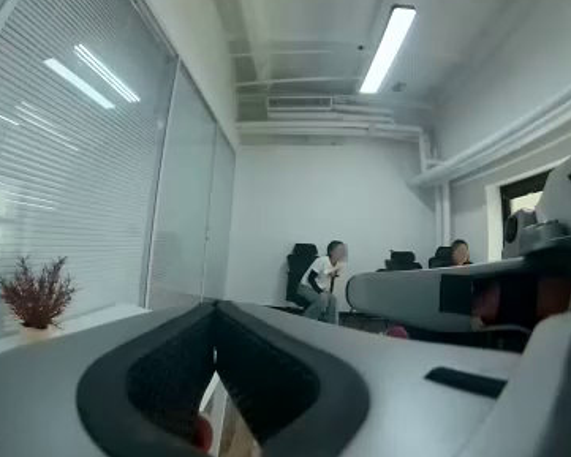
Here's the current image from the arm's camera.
[request] In this picture, how far from the camera is point (255, 380)?
[A] 28 centimeters
[B] 19 centimeters
[C] 13 centimeters
[D] 8 centimeters
[reply] [D] 8 centimeters
[request] In this picture, how far from the camera is point (43, 245)?
[A] 37 centimeters
[B] 81 centimeters
[C] 55 centimeters
[D] 120 centimeters
[reply] [C] 55 centimeters
[request] In this picture, how far from the camera is point (116, 144)?
[A] 128 centimeters
[B] 58 centimeters
[C] 86 centimeters
[reply] [C] 86 centimeters
[request] In this picture, how far from the camera is point (187, 146)?
[A] 268 centimeters
[B] 166 centimeters
[reply] [B] 166 centimeters
